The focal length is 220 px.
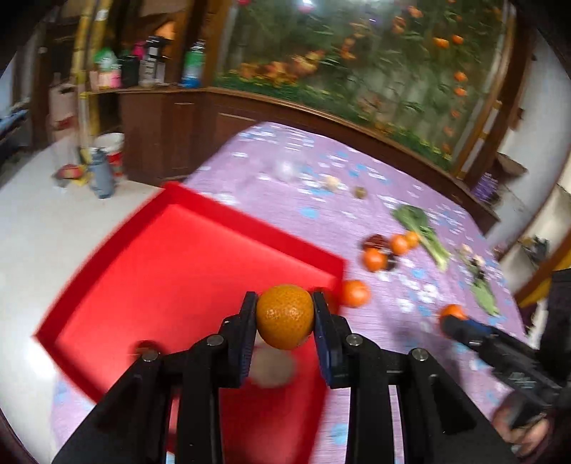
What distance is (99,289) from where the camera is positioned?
0.486 ft

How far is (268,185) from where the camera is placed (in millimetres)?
362

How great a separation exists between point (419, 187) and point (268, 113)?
3.049ft

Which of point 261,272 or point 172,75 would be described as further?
point 172,75

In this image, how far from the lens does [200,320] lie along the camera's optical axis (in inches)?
6.84

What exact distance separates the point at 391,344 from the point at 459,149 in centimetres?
160.8

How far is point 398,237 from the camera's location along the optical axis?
31.5 cm

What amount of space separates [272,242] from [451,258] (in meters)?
0.400

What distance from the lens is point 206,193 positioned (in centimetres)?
30.0

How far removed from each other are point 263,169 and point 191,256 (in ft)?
0.785

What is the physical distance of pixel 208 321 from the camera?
0.176 m

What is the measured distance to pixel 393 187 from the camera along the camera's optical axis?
20.76 inches

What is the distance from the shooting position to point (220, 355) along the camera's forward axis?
0.070 meters

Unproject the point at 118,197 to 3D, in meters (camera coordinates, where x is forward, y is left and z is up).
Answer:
(1.191, 1.162, 0.300)

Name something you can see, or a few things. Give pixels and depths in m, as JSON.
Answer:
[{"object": "shallow red plastic tray", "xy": [171, 257], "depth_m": 0.204}]

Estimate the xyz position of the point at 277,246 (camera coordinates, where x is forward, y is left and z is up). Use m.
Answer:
(0.246, 0.008, -0.007)

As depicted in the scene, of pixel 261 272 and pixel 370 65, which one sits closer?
pixel 261 272

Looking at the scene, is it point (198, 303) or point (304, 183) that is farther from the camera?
point (304, 183)
